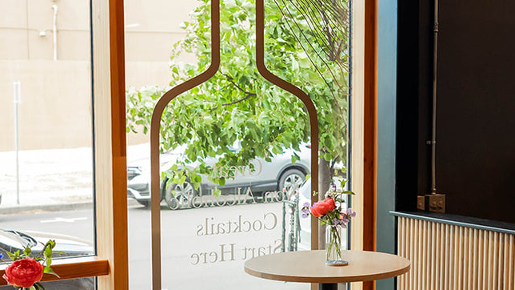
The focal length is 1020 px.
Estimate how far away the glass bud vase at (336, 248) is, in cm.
414.5
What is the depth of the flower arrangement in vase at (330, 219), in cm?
412.9
